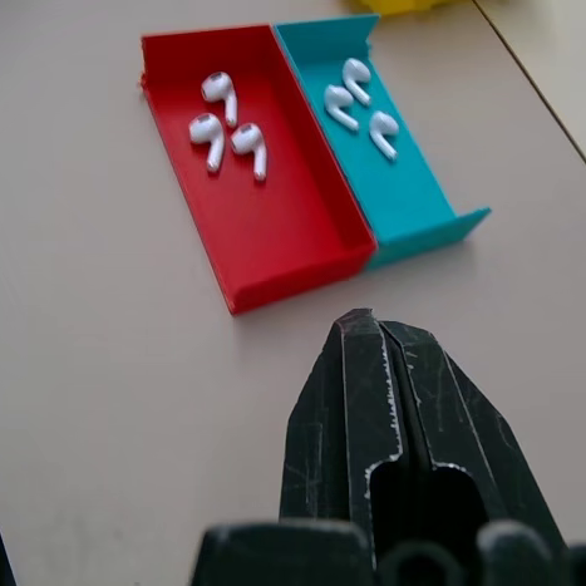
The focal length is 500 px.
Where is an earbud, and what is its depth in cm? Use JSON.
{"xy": [216, 88], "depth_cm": 26.8}
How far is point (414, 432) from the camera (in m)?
0.06
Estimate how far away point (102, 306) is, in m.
0.22
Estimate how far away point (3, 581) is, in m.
0.17
